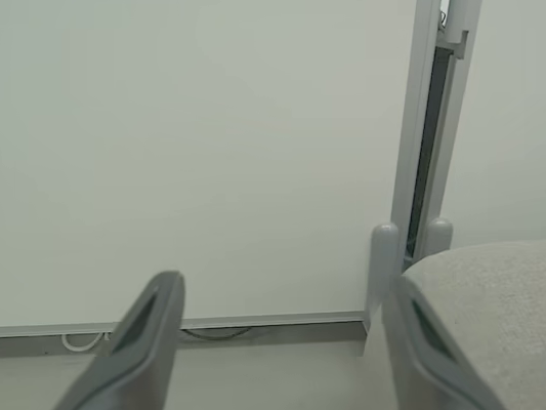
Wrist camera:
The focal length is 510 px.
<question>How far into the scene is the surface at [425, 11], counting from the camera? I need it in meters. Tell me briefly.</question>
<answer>The distance from the camera to the surface at [425, 11] is 0.606 m.</answer>
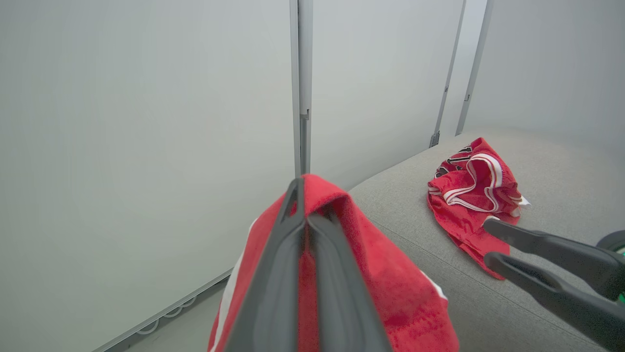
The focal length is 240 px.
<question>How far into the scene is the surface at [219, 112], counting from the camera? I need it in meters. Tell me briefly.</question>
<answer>The distance from the camera to the surface at [219, 112] is 0.541 m.</answer>
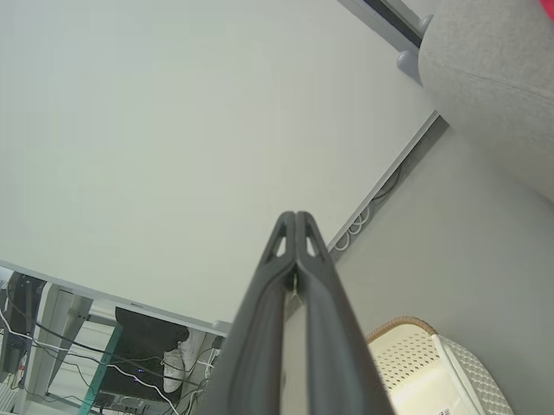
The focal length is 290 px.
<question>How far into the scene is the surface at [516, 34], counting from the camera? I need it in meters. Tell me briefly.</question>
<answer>The distance from the camera to the surface at [516, 34] is 0.200 m.</answer>
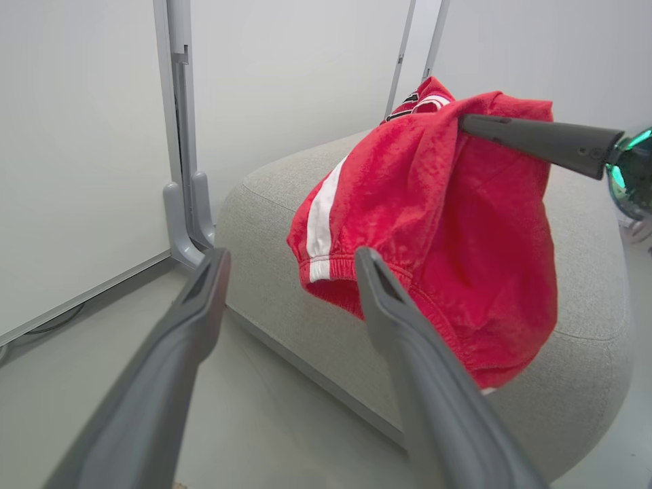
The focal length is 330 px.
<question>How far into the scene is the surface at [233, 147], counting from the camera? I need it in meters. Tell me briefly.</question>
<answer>The distance from the camera to the surface at [233, 147] is 0.794 m.</answer>
